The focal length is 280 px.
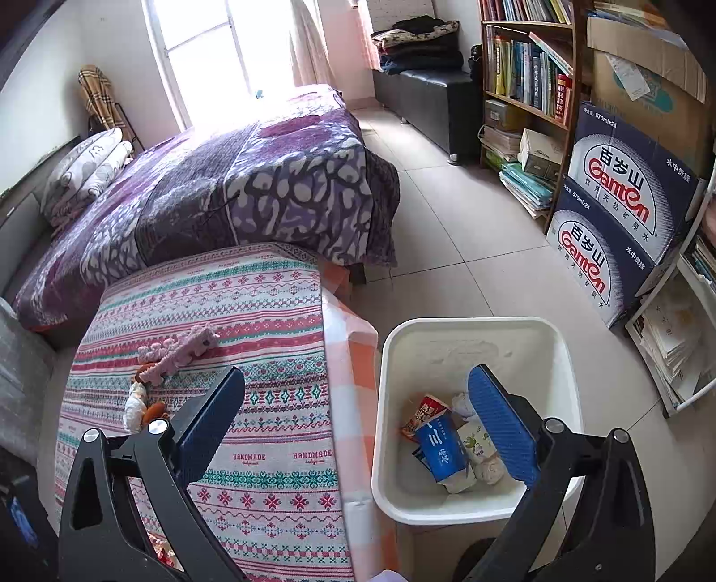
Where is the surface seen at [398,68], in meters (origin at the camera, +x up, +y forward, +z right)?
(1.291, 1.192, 0.234)

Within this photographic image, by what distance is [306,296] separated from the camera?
37.8 cm

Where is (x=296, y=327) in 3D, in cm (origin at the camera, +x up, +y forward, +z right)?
(-4.3, 33.7, -7.6)

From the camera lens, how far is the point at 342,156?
468 mm

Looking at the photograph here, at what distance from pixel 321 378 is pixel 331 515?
0.481ft

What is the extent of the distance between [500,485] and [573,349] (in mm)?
371

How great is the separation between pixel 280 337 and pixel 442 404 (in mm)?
300

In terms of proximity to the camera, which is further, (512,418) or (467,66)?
(467,66)

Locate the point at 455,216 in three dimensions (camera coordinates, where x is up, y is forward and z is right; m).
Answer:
(0.250, 0.851, 0.322)

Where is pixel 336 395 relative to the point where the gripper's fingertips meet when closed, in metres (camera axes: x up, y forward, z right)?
(-0.069, 0.142, -0.024)

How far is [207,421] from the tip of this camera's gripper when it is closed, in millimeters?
75

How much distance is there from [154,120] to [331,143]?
8.351 ft

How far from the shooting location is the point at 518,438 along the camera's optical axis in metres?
0.07

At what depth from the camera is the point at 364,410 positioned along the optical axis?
26.3 cm

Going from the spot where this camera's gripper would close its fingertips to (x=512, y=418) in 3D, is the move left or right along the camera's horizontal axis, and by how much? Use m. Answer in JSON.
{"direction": "right", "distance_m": 0.049}

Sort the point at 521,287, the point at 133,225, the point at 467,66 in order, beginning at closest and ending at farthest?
the point at 133,225, the point at 521,287, the point at 467,66

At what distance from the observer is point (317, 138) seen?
0.53m

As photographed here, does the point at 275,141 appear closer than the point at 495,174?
Yes

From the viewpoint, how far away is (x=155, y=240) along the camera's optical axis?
478 mm

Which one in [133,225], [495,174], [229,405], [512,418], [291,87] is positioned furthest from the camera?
[291,87]

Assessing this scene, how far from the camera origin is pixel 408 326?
0.31m

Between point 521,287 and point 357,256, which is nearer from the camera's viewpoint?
point 357,256

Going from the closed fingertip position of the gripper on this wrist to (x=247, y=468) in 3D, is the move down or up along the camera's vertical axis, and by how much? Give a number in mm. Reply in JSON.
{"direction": "down", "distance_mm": 145}

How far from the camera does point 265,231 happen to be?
494mm

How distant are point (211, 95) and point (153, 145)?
74.7 centimetres

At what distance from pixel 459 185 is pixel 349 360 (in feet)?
3.06

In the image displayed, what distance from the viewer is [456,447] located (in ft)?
1.24
